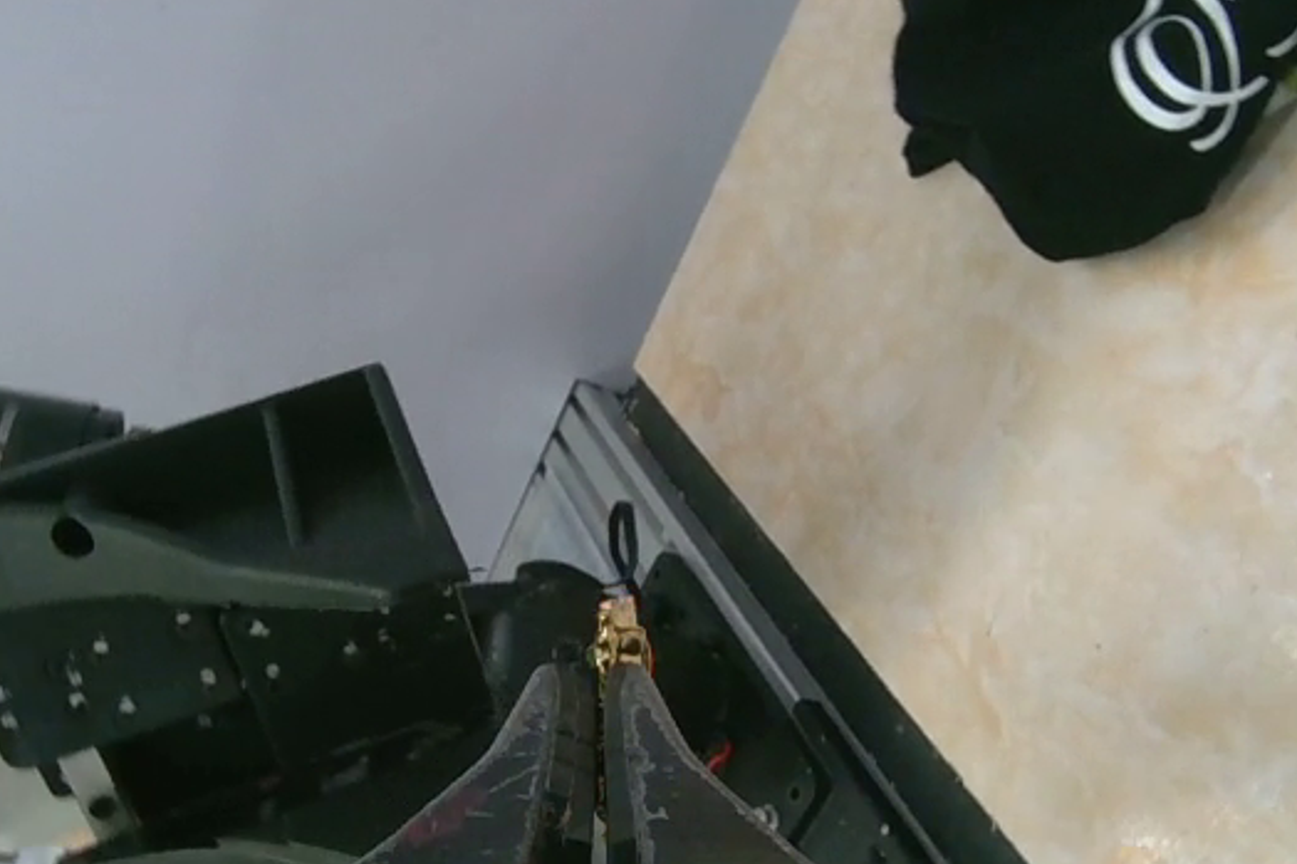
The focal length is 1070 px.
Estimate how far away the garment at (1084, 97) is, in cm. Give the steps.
True size ≈ 12.8 cm
Opposite edges: (897, 97), (1271, 97)
Size in the image = 1271 - 897 = 374 px
Distance from the camera = focal length * true size / size in the image = 1070 * 12.8 / 374 = 36.6 cm
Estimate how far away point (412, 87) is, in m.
0.654
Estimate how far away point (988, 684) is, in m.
0.419
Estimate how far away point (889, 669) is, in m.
0.467
